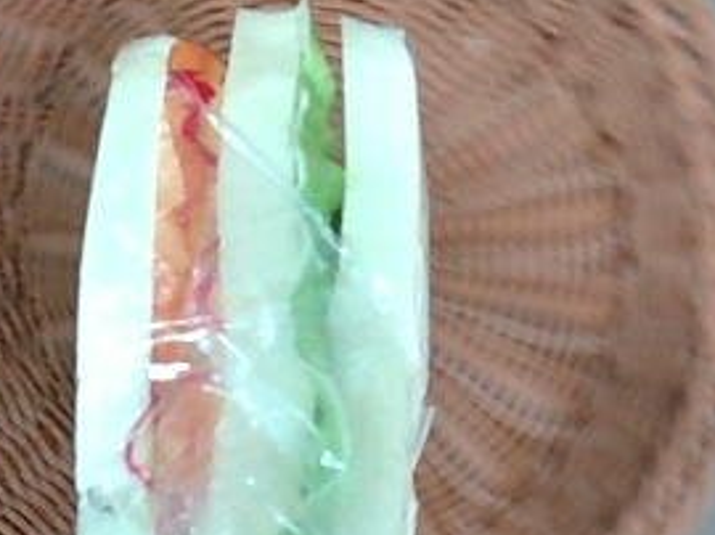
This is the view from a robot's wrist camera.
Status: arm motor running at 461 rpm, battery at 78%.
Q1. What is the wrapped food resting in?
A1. A brown woven basket

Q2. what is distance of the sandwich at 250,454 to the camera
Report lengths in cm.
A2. 11.6 cm

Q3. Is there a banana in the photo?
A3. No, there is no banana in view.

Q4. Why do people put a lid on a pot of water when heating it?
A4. A lid traps heat, so the water boils sooner.

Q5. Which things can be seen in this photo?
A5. A wrapped sandwich and a woven basket

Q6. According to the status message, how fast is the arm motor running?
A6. 461 rpm

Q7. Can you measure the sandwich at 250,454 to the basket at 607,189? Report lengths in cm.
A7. 22.7 cm

